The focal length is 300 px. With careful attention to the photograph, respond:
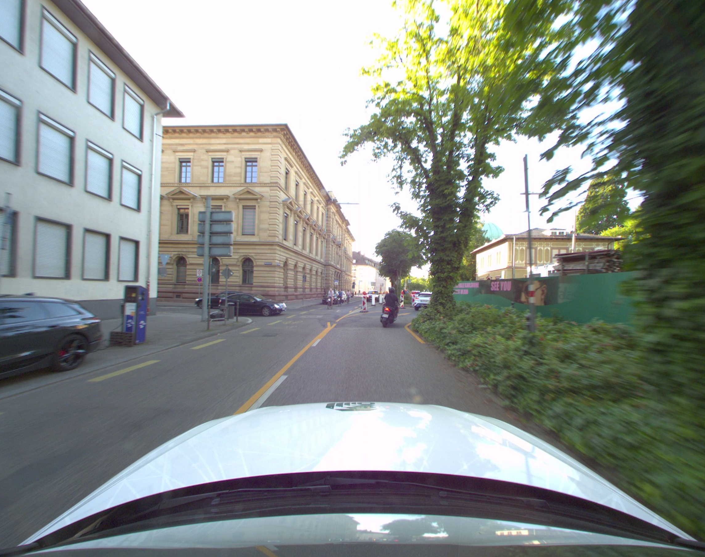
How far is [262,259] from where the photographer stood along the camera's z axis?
90.8ft

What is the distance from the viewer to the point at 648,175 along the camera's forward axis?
2.48 meters

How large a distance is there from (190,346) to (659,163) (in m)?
9.98

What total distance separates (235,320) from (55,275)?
6815 mm

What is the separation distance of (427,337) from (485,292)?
17.8 feet

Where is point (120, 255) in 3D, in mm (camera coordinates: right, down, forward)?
(-10827, -1031, 13813)

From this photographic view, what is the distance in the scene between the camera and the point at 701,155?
2363mm

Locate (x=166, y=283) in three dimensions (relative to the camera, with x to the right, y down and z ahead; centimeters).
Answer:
(-1761, 50, 2794)

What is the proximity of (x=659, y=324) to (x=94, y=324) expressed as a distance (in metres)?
9.01

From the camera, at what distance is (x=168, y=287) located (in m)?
28.0

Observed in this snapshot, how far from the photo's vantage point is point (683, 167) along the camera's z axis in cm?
234

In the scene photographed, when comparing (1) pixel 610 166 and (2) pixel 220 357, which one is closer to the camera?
(1) pixel 610 166

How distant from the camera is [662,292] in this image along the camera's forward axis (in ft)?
8.02

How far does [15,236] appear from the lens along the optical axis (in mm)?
9208

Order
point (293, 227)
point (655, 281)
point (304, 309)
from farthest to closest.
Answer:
point (293, 227), point (304, 309), point (655, 281)

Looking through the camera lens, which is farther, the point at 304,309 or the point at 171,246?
the point at 171,246

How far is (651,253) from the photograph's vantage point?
8.21 ft

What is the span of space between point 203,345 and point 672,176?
9707mm

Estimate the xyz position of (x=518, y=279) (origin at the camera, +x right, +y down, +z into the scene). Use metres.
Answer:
(6.01, 0.03, 11.03)

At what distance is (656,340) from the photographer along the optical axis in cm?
243

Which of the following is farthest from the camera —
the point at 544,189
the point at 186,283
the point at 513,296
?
the point at 186,283

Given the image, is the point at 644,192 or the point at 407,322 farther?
the point at 407,322

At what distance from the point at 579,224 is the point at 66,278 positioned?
49.7 feet
